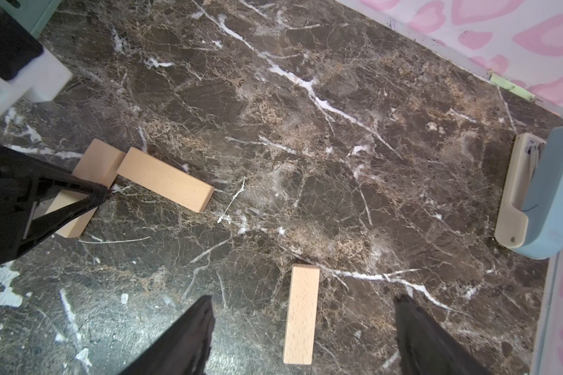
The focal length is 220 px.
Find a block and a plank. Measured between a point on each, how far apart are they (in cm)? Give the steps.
Block: at (143, 169), depth: about 22.1 cm
Plank: at (102, 157), depth: about 21.6 cm
Difference across the image: about 3.9 cm
Depth difference = 22.1 - 21.6 = 0.5 cm
Distance = sqrt(difference across the image^2 + depth difference^2) = sqrt(3.9^2 + 0.5^2) = 3.9 cm
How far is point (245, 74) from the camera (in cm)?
26.3
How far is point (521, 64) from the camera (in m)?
0.312
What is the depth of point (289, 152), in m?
0.259
